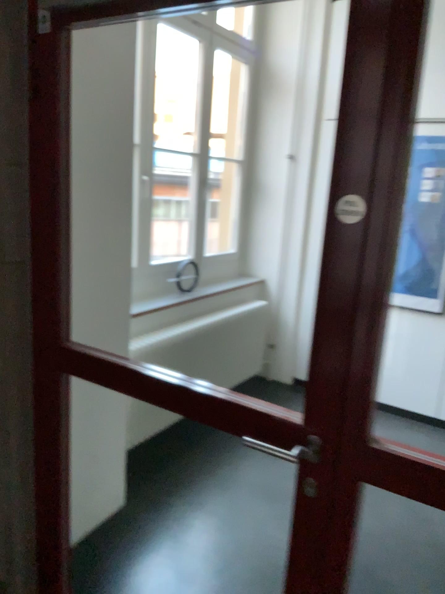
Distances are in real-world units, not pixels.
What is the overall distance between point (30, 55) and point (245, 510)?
88.0 inches

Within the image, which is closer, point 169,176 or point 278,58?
point 278,58

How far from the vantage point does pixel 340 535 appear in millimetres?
1169

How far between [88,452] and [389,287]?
5.64ft

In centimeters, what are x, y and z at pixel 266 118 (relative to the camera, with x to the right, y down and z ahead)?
(36, -138, 399)

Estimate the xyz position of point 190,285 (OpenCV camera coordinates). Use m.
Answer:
(-0.23, -0.04, 3.68)

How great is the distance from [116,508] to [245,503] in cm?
67

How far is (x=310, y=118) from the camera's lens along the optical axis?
3744mm

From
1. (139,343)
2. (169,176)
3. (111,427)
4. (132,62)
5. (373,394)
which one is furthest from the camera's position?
(169,176)

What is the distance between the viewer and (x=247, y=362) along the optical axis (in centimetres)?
385

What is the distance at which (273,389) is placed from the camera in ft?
13.1

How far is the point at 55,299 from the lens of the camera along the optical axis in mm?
1602

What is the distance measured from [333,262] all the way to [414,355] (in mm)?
2903

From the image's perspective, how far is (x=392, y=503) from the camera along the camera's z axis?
2619 mm

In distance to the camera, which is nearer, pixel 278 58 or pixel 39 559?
pixel 39 559

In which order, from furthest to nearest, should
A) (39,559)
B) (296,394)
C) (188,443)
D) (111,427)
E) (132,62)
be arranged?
(296,394) → (188,443) → (111,427) → (132,62) → (39,559)

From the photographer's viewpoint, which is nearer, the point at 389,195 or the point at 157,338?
the point at 389,195

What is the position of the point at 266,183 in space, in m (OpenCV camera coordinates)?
(0.37, -0.87, 4.07)

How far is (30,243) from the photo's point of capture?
1603mm

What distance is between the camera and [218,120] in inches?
164

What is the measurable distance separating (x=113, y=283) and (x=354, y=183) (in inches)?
54.9

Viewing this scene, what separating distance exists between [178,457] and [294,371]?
4.60 ft

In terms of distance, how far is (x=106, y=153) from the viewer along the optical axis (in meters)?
2.04
